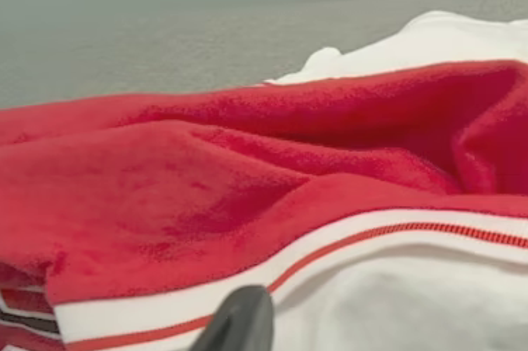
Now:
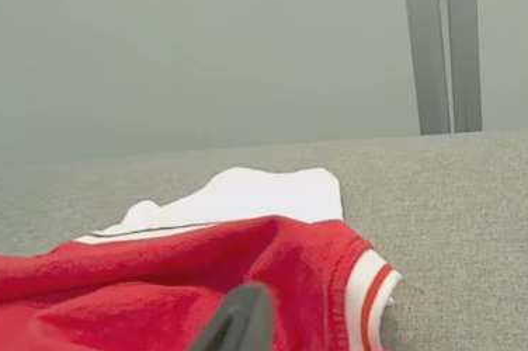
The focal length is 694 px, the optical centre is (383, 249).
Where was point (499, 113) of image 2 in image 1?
out of view
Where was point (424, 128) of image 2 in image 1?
out of view
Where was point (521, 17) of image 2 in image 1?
out of view
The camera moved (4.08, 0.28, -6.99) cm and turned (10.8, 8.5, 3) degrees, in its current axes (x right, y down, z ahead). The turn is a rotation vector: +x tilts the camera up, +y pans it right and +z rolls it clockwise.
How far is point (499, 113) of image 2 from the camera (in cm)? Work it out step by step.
Match in image 1: out of view, so can't triangulate
Depth ~ 81.1 cm
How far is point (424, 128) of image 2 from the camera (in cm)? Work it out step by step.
Match in image 1: out of view, so can't triangulate
Depth ~ 83.0 cm
